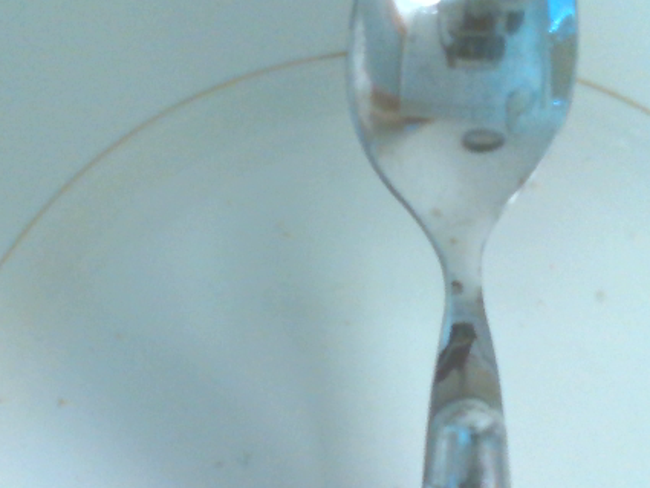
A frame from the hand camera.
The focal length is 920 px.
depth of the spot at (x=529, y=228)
approx. 19.5 cm
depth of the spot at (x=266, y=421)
approx. 19.0 cm
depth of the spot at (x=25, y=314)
approx. 18.9 cm
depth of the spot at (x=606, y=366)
approx. 19.4 cm
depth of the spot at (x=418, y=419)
approx. 19.2 cm
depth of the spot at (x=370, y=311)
approx. 19.3 cm
